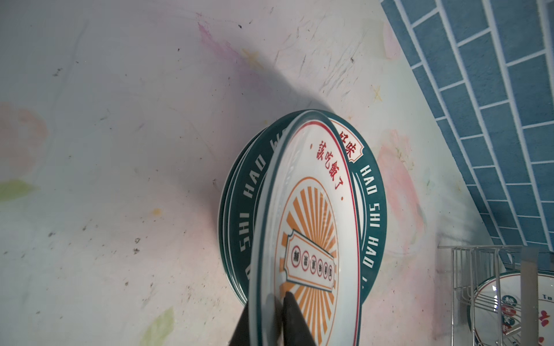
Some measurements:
From the camera, how far is the larger roundel plate at (304, 254)? (in inches) Roughly is fine. Tell me briefly.
The larger roundel plate at (304, 254) sits about 5 in away.
Work out how much the end effector should move sideways and vertically to point at the larger roundel plate at (304, 254). (in inches) Roughly is fine. Tell me briefly.
Approximately 1 in to the right and 0 in up.
